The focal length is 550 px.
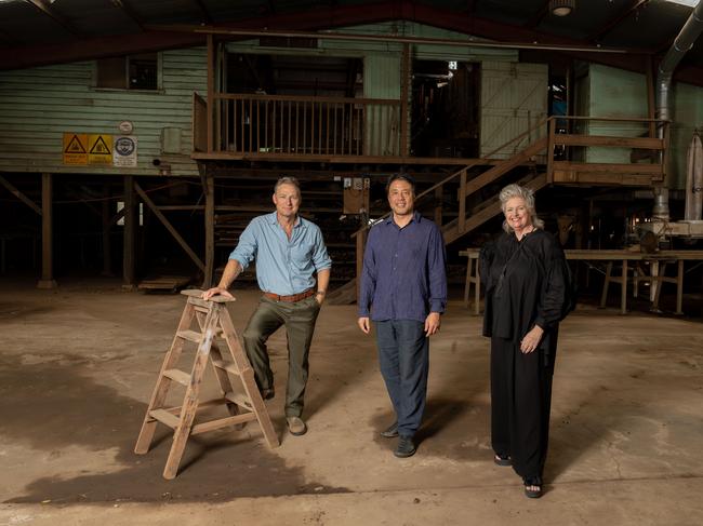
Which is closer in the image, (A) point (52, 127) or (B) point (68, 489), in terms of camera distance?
(B) point (68, 489)

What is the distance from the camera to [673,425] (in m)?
4.11

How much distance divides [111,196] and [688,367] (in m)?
12.7

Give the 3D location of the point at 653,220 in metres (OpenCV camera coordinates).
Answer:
(5.93, -0.83, 10.83)

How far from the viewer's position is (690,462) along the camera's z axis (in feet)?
11.3

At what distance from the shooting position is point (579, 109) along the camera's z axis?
12.3 meters

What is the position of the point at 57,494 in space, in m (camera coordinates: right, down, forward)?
(-1.59, 1.25, 2.98)

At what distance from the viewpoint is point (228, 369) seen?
3.52m

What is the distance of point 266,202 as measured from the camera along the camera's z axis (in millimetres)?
12281

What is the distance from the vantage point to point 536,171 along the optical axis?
10.6 m

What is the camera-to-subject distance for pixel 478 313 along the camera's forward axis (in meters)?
8.91

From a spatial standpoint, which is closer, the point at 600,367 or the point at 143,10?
the point at 600,367

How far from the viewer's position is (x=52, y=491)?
301 centimetres

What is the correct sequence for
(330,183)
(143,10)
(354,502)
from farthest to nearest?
(330,183) > (143,10) > (354,502)

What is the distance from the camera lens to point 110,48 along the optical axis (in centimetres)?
1121

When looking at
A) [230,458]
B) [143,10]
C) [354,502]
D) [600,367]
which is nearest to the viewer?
[354,502]

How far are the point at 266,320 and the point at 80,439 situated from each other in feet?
4.92

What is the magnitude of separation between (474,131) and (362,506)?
34.6 feet

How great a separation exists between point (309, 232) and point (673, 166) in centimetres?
1106

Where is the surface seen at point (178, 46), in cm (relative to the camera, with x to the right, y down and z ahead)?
(-356, -447, 1141)

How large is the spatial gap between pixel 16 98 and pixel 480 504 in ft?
40.6

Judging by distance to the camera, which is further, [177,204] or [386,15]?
[177,204]

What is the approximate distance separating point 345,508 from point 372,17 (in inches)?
427
